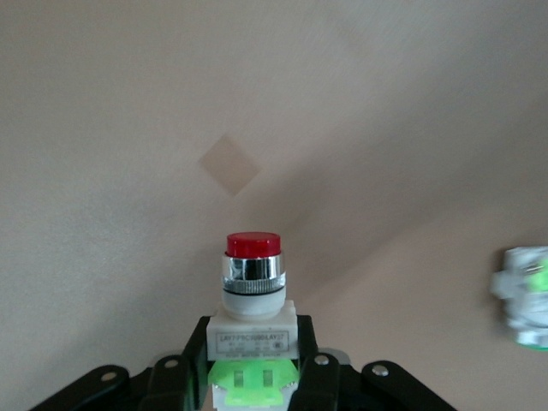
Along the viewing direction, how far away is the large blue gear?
I can't find the large blue gear in this picture.
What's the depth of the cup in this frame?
I can't find the cup in this picture.
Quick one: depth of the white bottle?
I can't find the white bottle in this picture.
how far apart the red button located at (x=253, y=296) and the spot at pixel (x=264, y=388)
roughly 1.5 in
